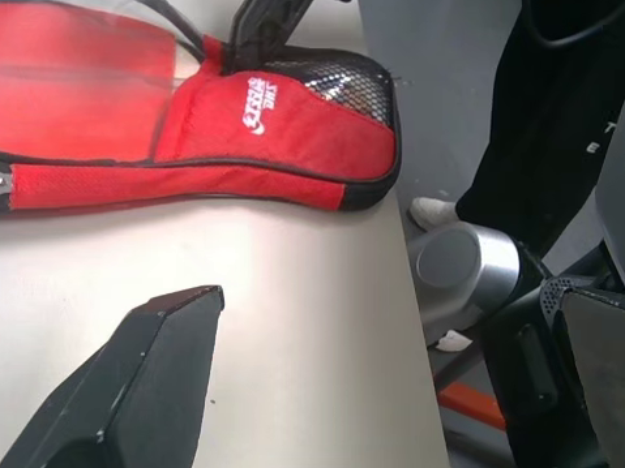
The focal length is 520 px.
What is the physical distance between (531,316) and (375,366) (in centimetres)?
19.8

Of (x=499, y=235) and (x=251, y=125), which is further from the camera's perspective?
(x=499, y=235)

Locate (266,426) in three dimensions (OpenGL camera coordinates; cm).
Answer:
(-1.7, -7.4, -19.3)

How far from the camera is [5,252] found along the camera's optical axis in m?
0.219

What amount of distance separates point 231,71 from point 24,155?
117mm

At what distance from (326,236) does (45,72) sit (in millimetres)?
154

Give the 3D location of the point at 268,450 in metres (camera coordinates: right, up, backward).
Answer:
(-0.017, -0.081, -0.187)

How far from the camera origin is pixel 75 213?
0.237m

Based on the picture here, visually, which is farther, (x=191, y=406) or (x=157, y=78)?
(x=157, y=78)

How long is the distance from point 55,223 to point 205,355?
0.170 meters

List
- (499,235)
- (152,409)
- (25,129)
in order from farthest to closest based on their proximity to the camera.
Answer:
(499,235)
(25,129)
(152,409)

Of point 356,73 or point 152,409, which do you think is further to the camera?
point 356,73

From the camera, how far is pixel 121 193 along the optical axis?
0.228m

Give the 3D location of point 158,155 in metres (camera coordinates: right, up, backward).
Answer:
(-0.069, 0.035, -0.235)

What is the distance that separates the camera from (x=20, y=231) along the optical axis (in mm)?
225

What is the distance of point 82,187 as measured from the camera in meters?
0.221

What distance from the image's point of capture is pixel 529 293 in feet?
1.249

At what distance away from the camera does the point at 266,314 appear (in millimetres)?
223

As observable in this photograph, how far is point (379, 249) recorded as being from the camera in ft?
0.831

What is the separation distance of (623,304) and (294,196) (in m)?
0.184

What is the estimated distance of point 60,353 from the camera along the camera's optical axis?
0.644 ft

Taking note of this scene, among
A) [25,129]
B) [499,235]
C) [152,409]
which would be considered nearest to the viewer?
[152,409]

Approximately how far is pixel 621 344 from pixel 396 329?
0.495 feet
